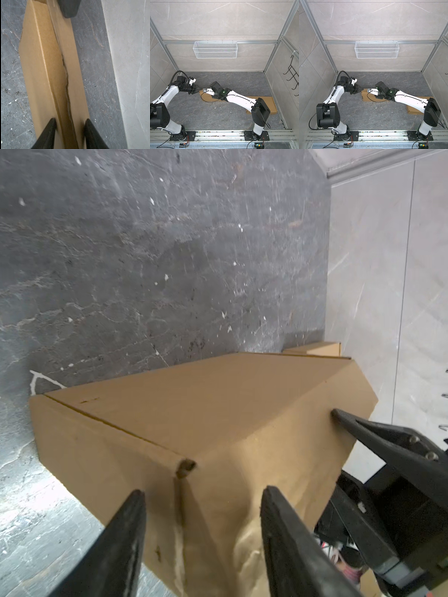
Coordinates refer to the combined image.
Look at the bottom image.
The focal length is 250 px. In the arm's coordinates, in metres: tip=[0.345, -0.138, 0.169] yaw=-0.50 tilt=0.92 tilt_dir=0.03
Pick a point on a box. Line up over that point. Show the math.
Box: pixel (215, 405)
Going straight down, the gripper lands at: (202, 506)
Error right in the image ≈ 0.045 m
Error up in the image ≈ 0.024 m
Image right, in the arm's axes = (cos(yaw), sin(yaw)) = (cos(-0.50), sin(-0.50)) = (0.878, -0.479)
Image up, in the arm's axes = (-sin(yaw), cos(yaw)) = (0.479, 0.878)
Move = error right * image right + error up * image up = 0.045 * (0.878, -0.479) + 0.024 * (0.479, 0.878) = (0.051, 0.000) m
Target = tip + move = (0.345, -0.138) + (0.051, 0.000) = (0.396, -0.138) m
Length of the move = sqrt(0.051^2 + 0.000^2) = 0.051 m
Lined up to begin with (within 0.02 m)? 0.051 >= 0.02, so no
